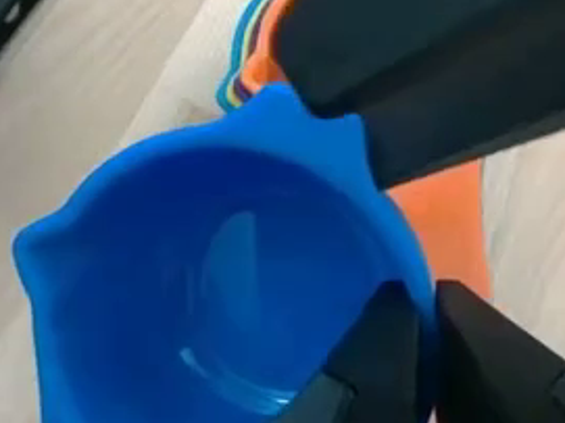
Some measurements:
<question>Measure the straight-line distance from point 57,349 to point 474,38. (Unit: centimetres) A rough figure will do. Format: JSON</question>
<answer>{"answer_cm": 8}</answer>
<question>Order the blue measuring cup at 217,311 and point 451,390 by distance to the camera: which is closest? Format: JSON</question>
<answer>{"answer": "point 451,390"}</answer>
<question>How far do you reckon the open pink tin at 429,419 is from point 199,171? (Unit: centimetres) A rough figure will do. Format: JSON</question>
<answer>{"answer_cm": null}</answer>
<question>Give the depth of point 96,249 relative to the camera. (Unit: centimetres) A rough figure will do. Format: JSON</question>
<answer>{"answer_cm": 12}</answer>
